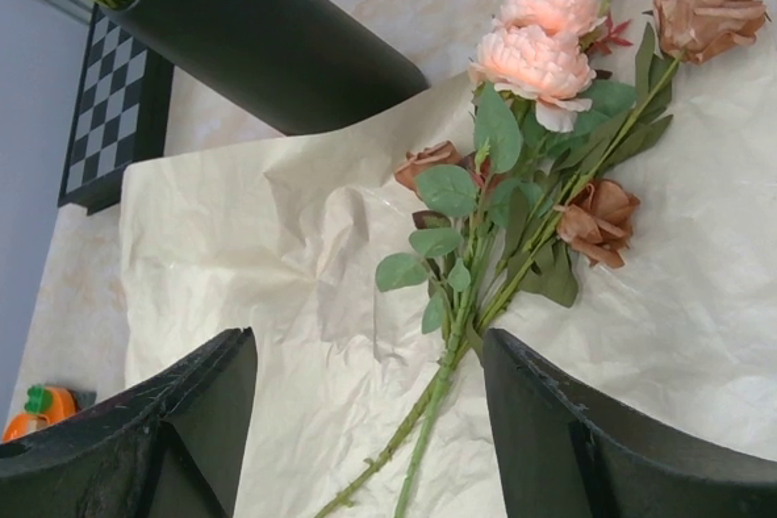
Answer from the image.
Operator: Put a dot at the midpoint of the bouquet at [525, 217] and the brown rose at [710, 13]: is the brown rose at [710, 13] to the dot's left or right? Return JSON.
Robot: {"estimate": "right"}
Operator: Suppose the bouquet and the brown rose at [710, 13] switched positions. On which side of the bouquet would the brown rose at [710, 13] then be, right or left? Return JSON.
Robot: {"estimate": "left"}
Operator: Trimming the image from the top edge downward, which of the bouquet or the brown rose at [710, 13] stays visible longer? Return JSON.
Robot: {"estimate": "the bouquet"}
